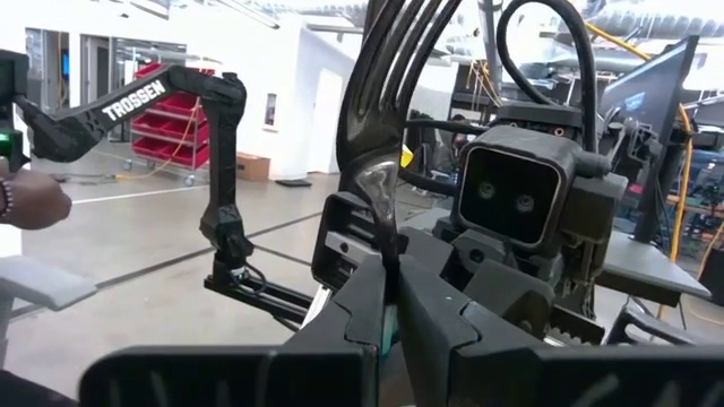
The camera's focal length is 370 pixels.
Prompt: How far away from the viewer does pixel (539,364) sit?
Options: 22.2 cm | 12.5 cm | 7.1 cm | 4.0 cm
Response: 4.0 cm

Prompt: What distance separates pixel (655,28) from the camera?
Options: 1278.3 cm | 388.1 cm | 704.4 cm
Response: 388.1 cm

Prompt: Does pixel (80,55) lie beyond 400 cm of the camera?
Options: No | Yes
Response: Yes

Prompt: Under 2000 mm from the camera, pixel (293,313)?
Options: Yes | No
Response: Yes

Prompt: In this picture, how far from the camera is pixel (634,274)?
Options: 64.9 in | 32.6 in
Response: 32.6 in

